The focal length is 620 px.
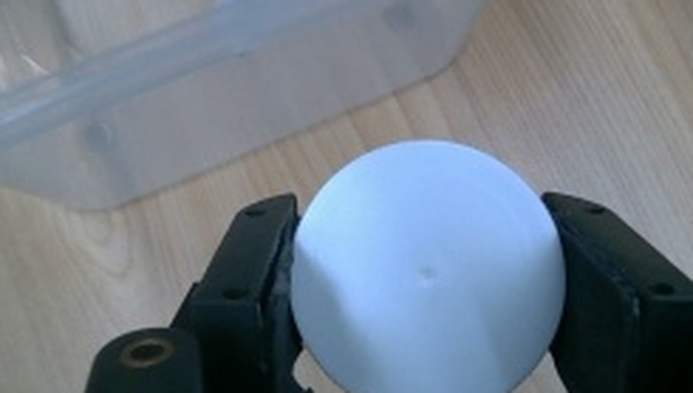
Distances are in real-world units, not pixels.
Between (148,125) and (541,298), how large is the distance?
4.55 inches

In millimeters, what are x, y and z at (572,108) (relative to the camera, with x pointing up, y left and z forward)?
(33, -86, 230)

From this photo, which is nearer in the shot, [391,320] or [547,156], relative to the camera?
[391,320]

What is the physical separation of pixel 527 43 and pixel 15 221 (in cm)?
20.0

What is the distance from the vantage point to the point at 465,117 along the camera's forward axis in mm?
229

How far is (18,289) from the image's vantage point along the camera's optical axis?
217 millimetres

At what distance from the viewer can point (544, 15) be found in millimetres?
237

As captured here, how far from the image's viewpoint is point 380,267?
3.40 inches

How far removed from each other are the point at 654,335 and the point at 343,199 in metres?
0.044

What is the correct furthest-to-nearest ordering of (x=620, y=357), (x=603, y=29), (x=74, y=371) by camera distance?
(x=603, y=29) → (x=74, y=371) → (x=620, y=357)

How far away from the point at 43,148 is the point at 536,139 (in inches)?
6.46

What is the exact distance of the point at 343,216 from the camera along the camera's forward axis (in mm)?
89

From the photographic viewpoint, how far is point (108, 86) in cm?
12.8

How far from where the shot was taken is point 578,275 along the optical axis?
84 millimetres

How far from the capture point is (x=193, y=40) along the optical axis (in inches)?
5.03

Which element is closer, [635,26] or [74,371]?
[74,371]

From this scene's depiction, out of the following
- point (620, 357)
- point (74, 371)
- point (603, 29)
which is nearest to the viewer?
point (620, 357)

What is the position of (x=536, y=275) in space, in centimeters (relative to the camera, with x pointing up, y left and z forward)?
(-1.1, -2.7, 8.6)

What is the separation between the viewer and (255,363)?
0.073 m

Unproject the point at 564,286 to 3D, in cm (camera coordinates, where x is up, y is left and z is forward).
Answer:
(-1.3, -3.2, 8.8)

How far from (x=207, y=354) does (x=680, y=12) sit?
9.43 inches

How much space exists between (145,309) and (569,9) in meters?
0.195
